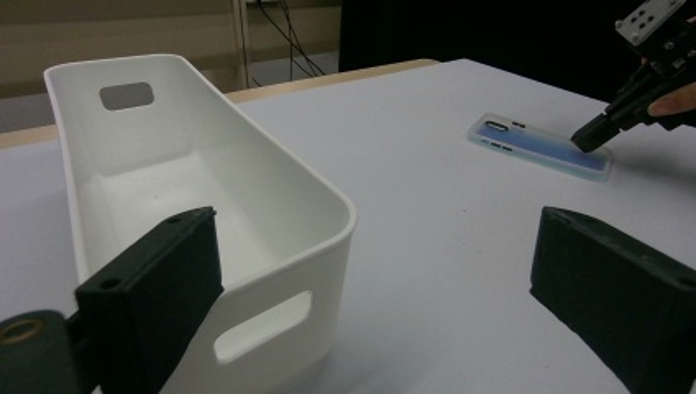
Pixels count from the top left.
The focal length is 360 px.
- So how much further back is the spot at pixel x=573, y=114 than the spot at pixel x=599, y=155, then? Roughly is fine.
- 99 mm
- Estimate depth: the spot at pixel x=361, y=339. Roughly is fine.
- 216 mm
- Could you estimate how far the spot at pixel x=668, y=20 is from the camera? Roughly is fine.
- 325 mm
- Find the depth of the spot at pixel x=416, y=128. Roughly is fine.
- 462 mm
